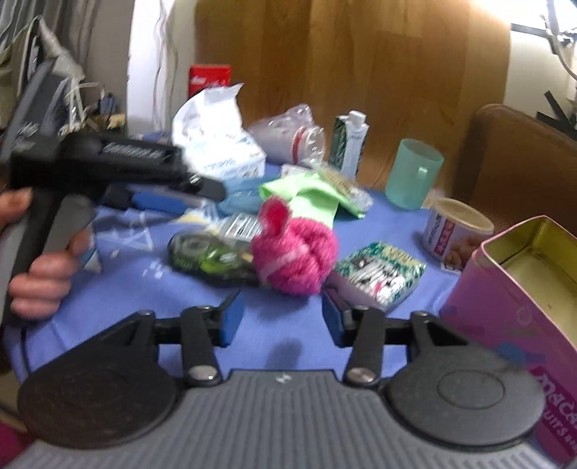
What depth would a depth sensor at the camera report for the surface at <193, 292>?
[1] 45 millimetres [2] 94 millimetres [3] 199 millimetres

[3]

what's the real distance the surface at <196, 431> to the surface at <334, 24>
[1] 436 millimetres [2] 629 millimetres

[2]

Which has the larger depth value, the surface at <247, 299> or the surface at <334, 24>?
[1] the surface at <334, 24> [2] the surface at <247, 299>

[1]

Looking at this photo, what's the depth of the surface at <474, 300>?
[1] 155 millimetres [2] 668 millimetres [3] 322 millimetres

[1]

